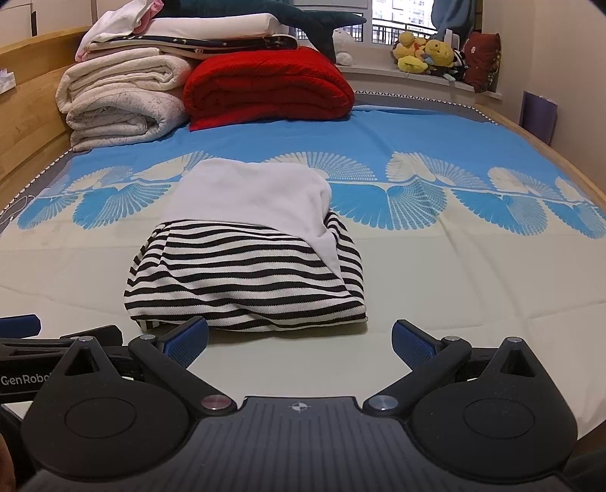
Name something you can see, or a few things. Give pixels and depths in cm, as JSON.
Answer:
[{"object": "thick red quilted blanket", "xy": [265, 89], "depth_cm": 78.3}]

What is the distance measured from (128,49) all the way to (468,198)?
1175 mm

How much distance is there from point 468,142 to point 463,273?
26.29 inches

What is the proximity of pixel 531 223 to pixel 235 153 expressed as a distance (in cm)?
72.0

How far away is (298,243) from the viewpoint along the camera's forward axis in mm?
314

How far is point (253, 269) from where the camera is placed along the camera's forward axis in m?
0.288

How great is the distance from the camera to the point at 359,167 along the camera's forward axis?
60.8 cm

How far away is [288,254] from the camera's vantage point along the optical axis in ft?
0.990

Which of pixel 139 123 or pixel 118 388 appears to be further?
pixel 139 123

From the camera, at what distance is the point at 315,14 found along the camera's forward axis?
2.475ft

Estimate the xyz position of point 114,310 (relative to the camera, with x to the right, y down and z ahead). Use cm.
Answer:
(-25.2, 7.7, 31.8)

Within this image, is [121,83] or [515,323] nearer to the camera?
[515,323]

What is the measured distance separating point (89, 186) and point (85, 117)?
17.63 inches

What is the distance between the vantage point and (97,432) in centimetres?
3.8

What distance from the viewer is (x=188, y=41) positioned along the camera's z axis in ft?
2.373

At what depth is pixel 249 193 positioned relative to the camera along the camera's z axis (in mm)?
370

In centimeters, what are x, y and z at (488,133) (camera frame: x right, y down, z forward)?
(74.5, -47.5, 87.3)

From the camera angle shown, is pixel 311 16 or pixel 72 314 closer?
pixel 72 314
